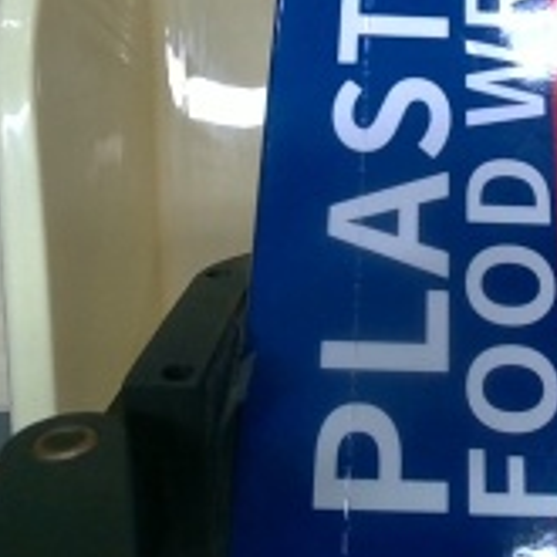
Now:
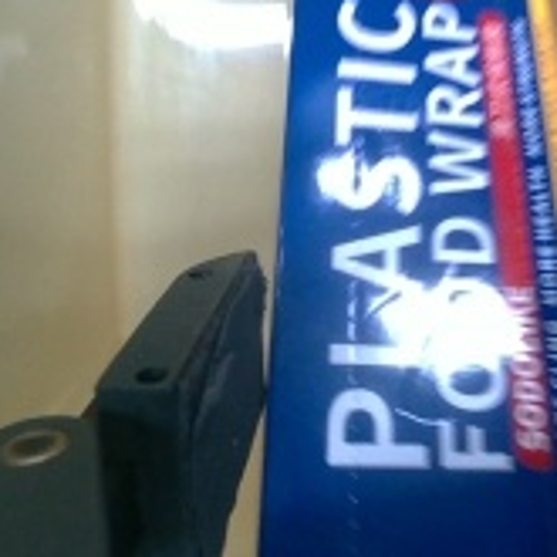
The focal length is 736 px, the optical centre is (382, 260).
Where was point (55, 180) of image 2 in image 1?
[124, 246]
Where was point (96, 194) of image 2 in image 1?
[148, 259]
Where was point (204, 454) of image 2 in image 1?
on the gripper
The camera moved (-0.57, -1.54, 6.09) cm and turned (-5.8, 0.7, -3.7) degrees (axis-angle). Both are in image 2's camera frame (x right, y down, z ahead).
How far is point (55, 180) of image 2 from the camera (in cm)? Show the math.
Match in image 1: (124, 246)
Lens distortion: small
Corrected for the turn = (124, 246) rotated by (5.8, -0.7, 3.7) degrees = (116, 154)
Parallax in x = 116 - 55 = 61 px
Pixels from centre = 116 - 382 = -266 px
Depth = (focal length × move right - pixels from centre × move ahead) / parallax = (736 × (-0.57) - (-266) × 6.09) / 61 = (-419.52 - (-1619.94)) / 61 = 1200.42 / 61 = 19.7 cm
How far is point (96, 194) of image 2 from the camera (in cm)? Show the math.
Match in image 1: (148, 259)
Lens distortion: small
Corrected for the turn = (148, 259) rotated by (5.8, -0.7, 3.7) degrees = (140, 169)
Parallax in x = 140 - 96 = 44 px
Pixels from centre = 140 - 382 = -242 px
Depth = (focal length × move right - pixels from centre × move ahead) / parallax = (736 × (-0.57) - (-242) × 6.09) / 44 = (-419.52 - (-1473.78)) / 44 = 1054.26 / 44 = 24.0 cm
